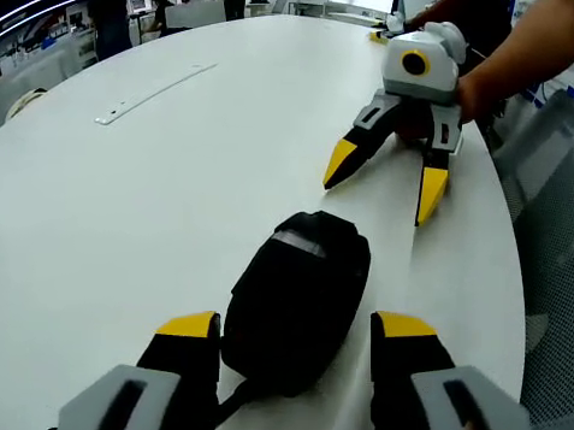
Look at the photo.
Given the case located at x=300, y=296 and the surface at x=477, y=325, the farther one from the lens is the surface at x=477, y=325.
The distance between the lens and the surface at x=324, y=205 is 21.9 cm.
Between the surface at x=309, y=211 and the surface at x=341, y=28, the object deeper in the scene is the surface at x=341, y=28.
Of the two, the surface at x=445, y=82 and the surface at x=126, y=71, the one nearest the camera is the surface at x=445, y=82.
The scene depth at the surface at x=419, y=43 is 16.1 cm.
